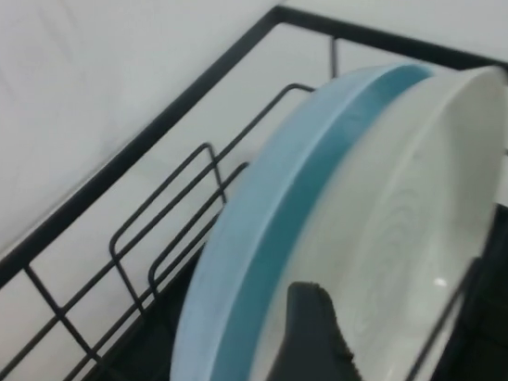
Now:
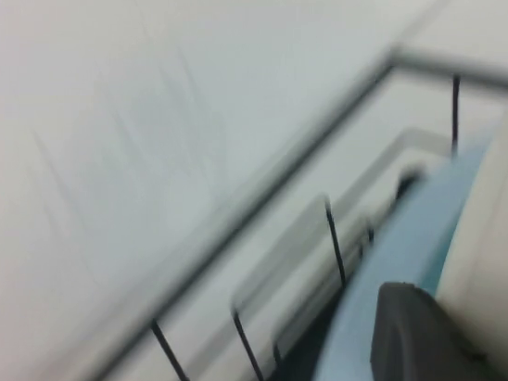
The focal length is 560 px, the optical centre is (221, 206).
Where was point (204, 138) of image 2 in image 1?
[85, 71]
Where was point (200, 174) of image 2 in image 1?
[82, 110]
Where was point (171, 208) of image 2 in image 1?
[51, 145]
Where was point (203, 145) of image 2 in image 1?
[85, 78]
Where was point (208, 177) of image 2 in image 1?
[91, 114]
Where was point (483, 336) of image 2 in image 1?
on the gripper
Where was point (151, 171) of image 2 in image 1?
[26, 104]
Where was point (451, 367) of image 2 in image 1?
on the gripper
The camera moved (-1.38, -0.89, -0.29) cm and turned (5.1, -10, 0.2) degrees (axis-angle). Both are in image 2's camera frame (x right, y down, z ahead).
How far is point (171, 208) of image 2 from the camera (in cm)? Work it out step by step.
Match in image 1: (51, 145)
Lens distortion: small
Without the rotation = (51, 145) rotated by (-5.1, 10, -0.2) degrees = (154, 197)
Parallax in x = 154 - 171 = -17 px
Pixels from centre = 154 - 221 = -67 px
Depth = (focal length * move right - pixels from centre * move ahead) / parallax = (560 * (-1.38) - (-67) * (-0.29)) / (-17) = (-772.8 - 19.43) / (-17) = -792.23 / (-17) = 46.6 cm
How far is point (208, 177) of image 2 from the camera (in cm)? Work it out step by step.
Match in image 1: (91, 114)
Lens distortion: small
Without the rotation = (91, 114) rotated by (-5.1, 10, -0.2) degrees = (192, 167)
Parallax in x = 192 - 208 = -16 px
Pixels from centre = 192 - 221 = -29 px
Depth = (focal length * move right - pixels from centre * move ahead) / parallax = (560 * (-1.38) - (-29) * (-0.29)) / (-16) = (-772.8 - 8.41) / (-16) = -781.21 / (-16) = 48.8 cm
